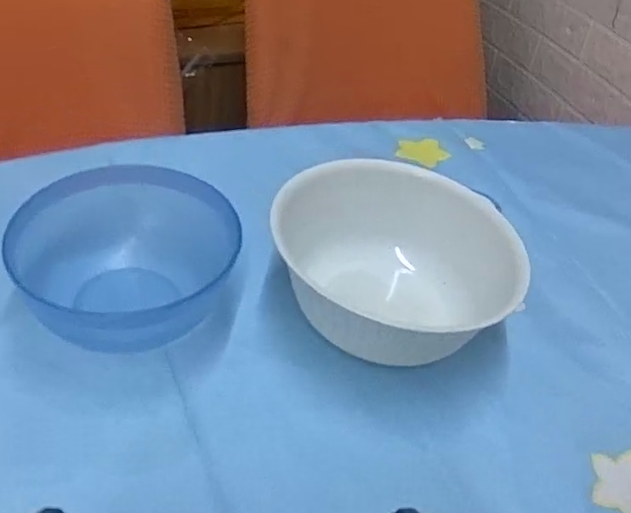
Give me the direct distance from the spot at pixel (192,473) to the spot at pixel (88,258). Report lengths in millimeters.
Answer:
128 millimeters.
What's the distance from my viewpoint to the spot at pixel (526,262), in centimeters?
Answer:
27.5 centimeters.
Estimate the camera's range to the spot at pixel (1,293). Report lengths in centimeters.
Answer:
27.5 centimeters.
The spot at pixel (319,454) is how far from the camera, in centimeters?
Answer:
23.9 centimeters.
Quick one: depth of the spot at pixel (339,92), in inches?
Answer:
34.7 inches.
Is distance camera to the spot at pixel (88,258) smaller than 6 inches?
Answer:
Nope.
